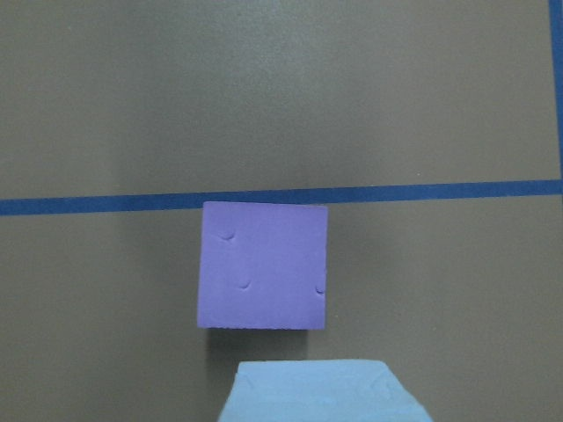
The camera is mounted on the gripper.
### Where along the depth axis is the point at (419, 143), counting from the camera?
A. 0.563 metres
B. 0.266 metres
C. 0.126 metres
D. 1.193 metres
B. 0.266 metres

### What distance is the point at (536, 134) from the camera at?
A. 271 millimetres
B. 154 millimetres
A. 271 millimetres

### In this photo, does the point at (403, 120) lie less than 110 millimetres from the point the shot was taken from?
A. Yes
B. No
B. No

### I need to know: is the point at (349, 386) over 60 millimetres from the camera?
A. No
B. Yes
B. Yes

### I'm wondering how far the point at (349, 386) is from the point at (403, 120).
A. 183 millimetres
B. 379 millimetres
A. 183 millimetres

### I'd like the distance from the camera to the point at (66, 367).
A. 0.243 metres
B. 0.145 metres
A. 0.243 metres

